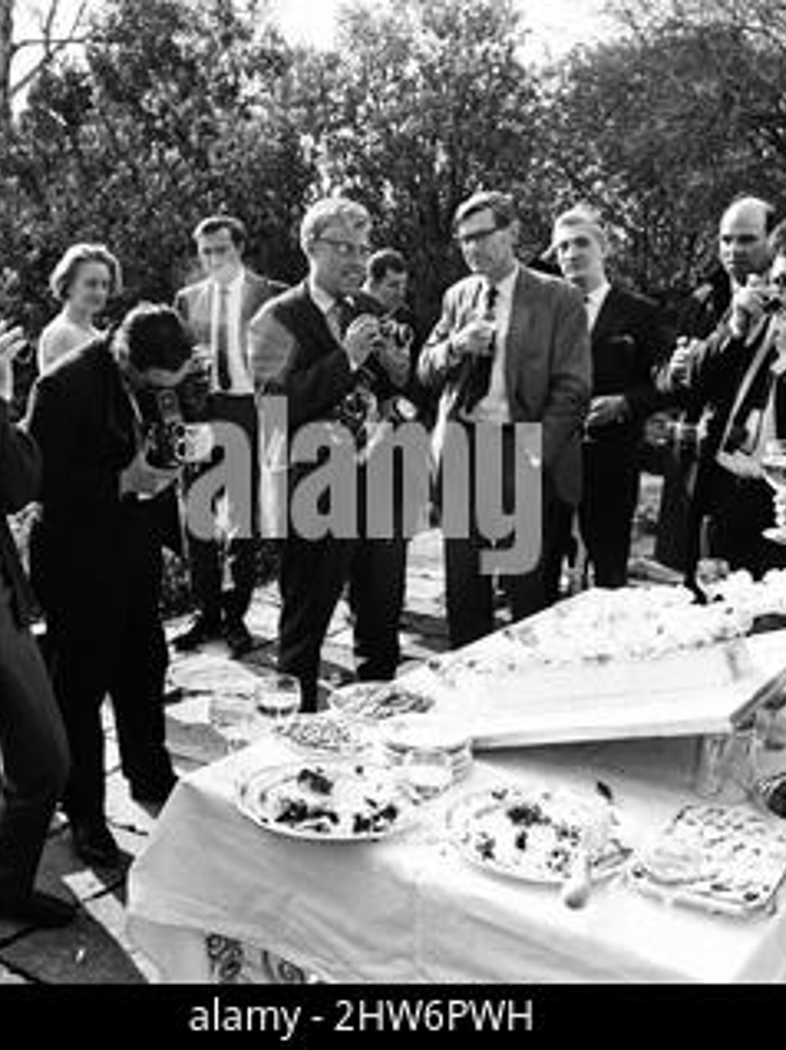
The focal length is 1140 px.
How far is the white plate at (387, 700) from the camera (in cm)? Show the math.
Endpoints: (330, 704), (432, 699)
Real size: about 23.4 cm
Size in the image = sqrt((432 - 330)^2 + (704 - 699)^2) = 102 px
Depth = focal length * real size / size in the image = 1140 * 23.4 / 102 = 261.5 cm
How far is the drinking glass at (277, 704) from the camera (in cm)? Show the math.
Endpoints: (273, 673), (273, 729)
Real size: about 12.5 cm
Size in the image = 729 - 673 = 56 px
Depth = focal length * real size / size in the image = 1140 * 12.5 / 56 = 254.5 cm
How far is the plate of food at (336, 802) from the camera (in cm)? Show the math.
Endpoints: (236, 797), (413, 806)
Real size: about 32.6 cm
Size in the image = sqrt((413 - 236)^2 + (806 - 797)^2) = 177 px
Depth = focal length * real size / size in the image = 1140 * 32.6 / 177 = 210.0 cm
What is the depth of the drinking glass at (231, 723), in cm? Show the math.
Endpoints: (229, 689), (229, 750)
Real size: about 13.6 cm
Size in the image = 750 - 689 = 61 px
Depth = focal length * real size / size in the image = 1140 * 13.6 / 61 = 254.2 cm
